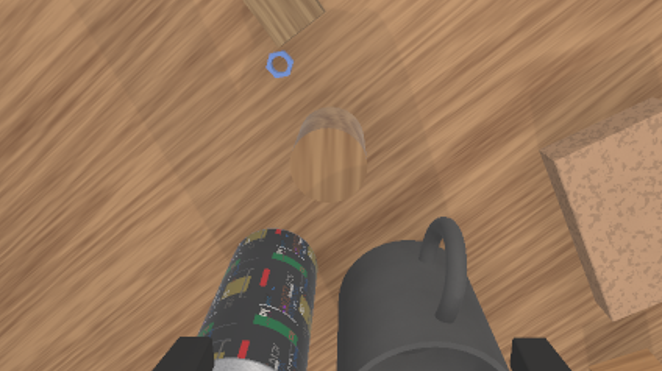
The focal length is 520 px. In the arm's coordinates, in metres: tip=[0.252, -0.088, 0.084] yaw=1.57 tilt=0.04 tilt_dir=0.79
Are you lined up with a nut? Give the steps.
Nut: pixel (272, 69)
Where the gripper would land: (354, 190)
Offset right in the image ≈ -0.043 m
Offset up in the image ≈ 0.053 m
Image right, in the arm's axes = (cos(yaw), sin(yaw)) = (cos(1.57), sin(1.57)) = (0.001, 1.000)
Image up, in the arm's axes = (-sin(yaw), cos(yaw)) = (-1.000, 0.001)
Move = offset right * image right + offset up * image up = -0.043 * (0.001, 1.000) + 0.053 * (-1.000, 0.001) = (-0.053, -0.043) m
New position = tip + move = (0.252, -0.088) + (-0.053, -0.043) = (0.199, -0.131) m
Distance to move = sqrt((-0.053)^2 + (-0.043)^2) = 0.068 m
Lined up (within 0.02 m)? 0.068 >= 0.02, so no
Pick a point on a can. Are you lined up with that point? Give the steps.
Can: pixel (256, 349)
Where the gripper would land: (354, 190)
Offset right in the image ≈ -0.040 m
Offset up in the image ≈ -0.043 m
Image right, in the arm's axes = (cos(yaw), sin(yaw)) = (cos(1.57), sin(1.57)) = (0.001, 1.000)
Image up, in the arm's axes = (-sin(yaw), cos(yaw)) = (-1.000, 0.001)
Move = offset right * image right + offset up * image up = -0.040 * (0.001, 1.000) + (-0.043) * (-1.000, 0.001) = (0.043, -0.040) m
New position = tip + move = (0.252, -0.088) + (0.043, -0.040) = (0.295, -0.128) m
Distance to move = sqrt(0.043^2 + (-0.040)^2) = 0.059 m
Lined up (within 0.02 m)? 0.059 >= 0.02, so no
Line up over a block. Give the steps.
Block: pixel (283, 3)
Where the gripper would land: (354, 190)
Offset right in the image ≈ -0.033 m
Offset up in the image ≈ 0.086 m
Image right, in the arm's axes = (cos(yaw), sin(yaw)) = (cos(1.57), sin(1.57)) = (0.001, 1.000)
Image up, in the arm's axes = (-sin(yaw), cos(yaw)) = (-1.000, 0.001)
Move = offset right * image right + offset up * image up = -0.033 * (0.001, 1.000) + 0.086 * (-1.000, 0.001) = (-0.086, -0.033) m
New position = tip + move = (0.252, -0.088) + (-0.086, -0.033) = (0.166, -0.121) m
Distance to move = sqrt((-0.086)^2 + (-0.033)^2) = 0.092 m
Lined up before the move (within 0.02 m)? 0.092 >= 0.02, so no
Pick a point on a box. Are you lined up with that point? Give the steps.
Box: pixel (633, 208)
Where the gripper would land: (354, 190)
Offset right in the image ≈ 0.159 m
Offset up in the image ≈ -0.022 m
Image right, in the arm's axes = (cos(yaw), sin(yaw)) = (cos(1.57), sin(1.57)) = (0.001, 1.000)
Image up, in the arm's axes = (-sin(yaw), cos(yaw)) = (-1.000, 0.001)
Move = offset right * image right + offset up * image up = 0.159 * (0.001, 1.000) + (-0.022) * (-1.000, 0.001) = (0.022, 0.159) m
New position = tip + move = (0.252, -0.088) + (0.022, 0.159) = (0.274, 0.071) m
Distance to move = sqrt(0.022^2 + 0.159^2) = 0.161 m
Lined up (within 0.02 m)? 0.161 >= 0.02, so no
